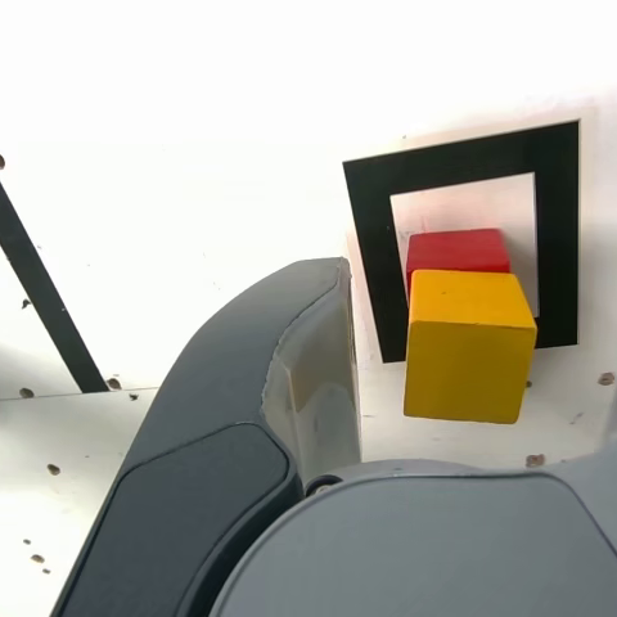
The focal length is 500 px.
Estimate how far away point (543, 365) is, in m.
0.25
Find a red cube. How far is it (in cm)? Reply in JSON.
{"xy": [473, 250], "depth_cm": 20.5}
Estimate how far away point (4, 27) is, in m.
0.21
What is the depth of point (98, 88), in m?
0.22
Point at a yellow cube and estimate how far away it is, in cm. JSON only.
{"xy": [471, 339], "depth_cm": 15.9}
